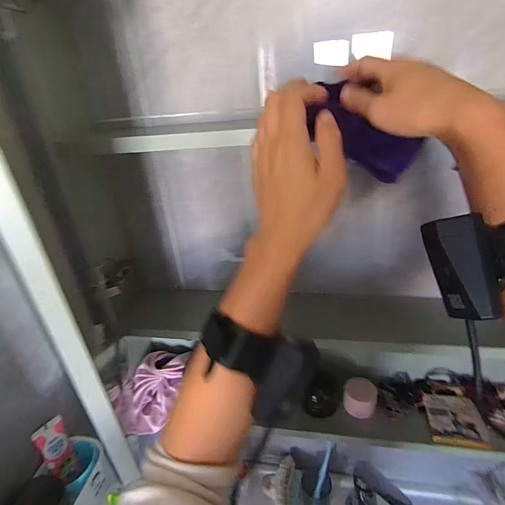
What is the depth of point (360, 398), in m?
0.515
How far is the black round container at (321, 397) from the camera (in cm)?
52.2
